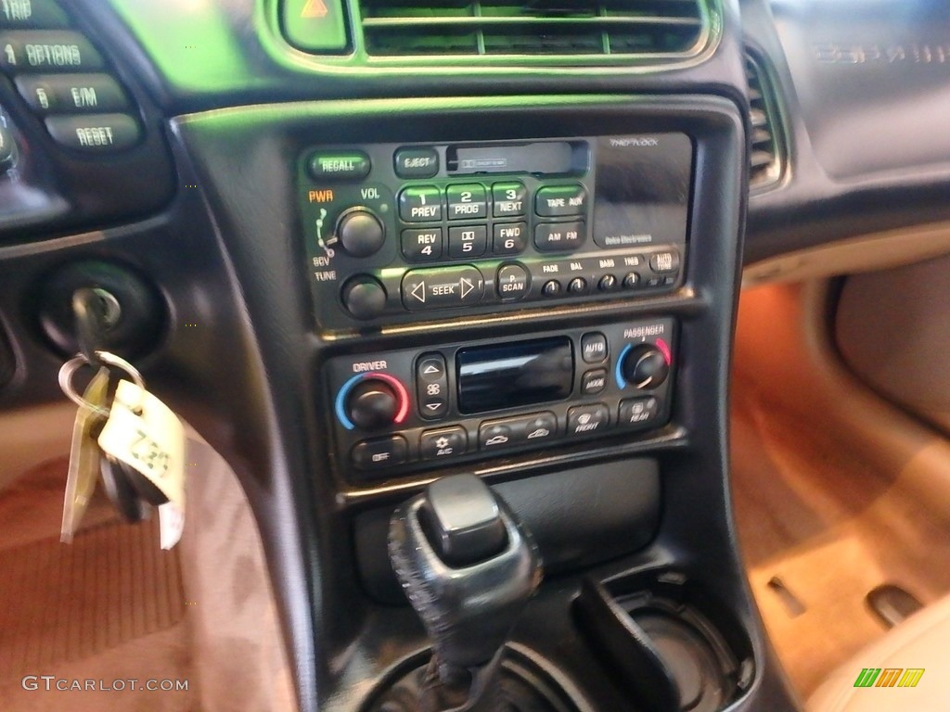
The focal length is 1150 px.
From where the picture was taken, the yellow key tag @ column 83, row 456 is about 19.9 in away.
The z-distance from the camera to the shift knob @ column 463, row 567 is 18.2 in.
The camera sees the dashboard air vent @ column 763, row 127 at a depth of 28.6 in.
